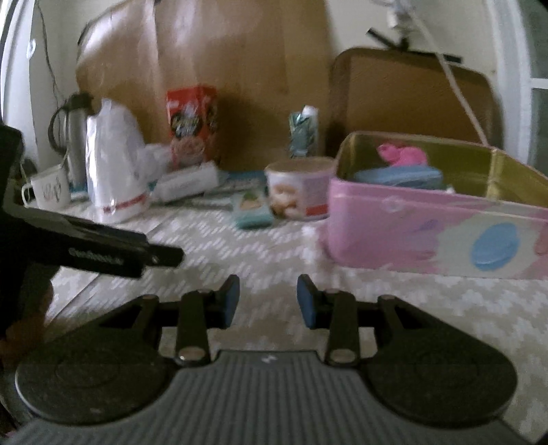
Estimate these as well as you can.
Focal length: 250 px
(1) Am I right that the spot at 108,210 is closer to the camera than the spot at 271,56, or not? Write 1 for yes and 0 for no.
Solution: 1
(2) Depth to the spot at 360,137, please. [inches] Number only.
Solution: 16.1
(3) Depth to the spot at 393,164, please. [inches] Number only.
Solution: 14.3
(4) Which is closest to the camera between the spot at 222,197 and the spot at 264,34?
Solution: spot at 222,197
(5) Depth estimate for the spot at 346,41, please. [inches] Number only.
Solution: 15.8
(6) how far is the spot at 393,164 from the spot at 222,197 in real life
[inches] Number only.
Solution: 10.6
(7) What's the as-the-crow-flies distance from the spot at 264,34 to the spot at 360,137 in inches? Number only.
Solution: 11.5
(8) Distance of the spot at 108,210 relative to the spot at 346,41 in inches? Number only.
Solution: 20.4
